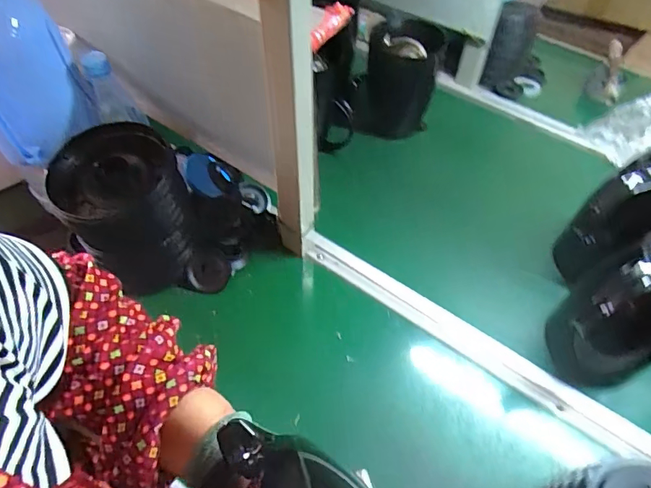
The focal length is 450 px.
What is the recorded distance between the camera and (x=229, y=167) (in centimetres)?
72.5

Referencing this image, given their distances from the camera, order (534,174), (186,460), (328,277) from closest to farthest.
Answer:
(186,460) → (328,277) → (534,174)

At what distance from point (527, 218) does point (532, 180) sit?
0.10m

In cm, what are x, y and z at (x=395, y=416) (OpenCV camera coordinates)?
(8.9, 21.8, 56.0)

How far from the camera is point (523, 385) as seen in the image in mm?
569

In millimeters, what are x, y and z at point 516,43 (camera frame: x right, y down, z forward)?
(391, -410, 896)

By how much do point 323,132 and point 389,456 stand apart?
0.55 metres

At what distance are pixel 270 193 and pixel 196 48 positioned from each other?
233 mm

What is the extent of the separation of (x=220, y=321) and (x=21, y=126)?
34.9cm

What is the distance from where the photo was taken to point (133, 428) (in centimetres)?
34.8

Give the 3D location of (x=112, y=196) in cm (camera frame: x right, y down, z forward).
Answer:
(-24.4, -5.4, 53.0)

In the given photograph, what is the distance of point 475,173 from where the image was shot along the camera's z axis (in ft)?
3.51

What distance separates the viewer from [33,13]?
55.0cm

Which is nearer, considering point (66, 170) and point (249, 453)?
point (249, 453)

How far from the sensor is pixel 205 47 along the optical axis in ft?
1.97

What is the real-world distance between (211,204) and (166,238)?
116 millimetres

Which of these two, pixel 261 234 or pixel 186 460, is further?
pixel 261 234

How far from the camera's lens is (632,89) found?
99.6 cm

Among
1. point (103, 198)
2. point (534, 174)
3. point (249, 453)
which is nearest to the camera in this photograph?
point (249, 453)

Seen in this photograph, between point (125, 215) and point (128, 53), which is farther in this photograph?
point (128, 53)

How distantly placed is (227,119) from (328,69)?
0.18 m

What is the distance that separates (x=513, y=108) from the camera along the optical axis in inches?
36.49

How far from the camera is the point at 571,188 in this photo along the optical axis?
3.268ft
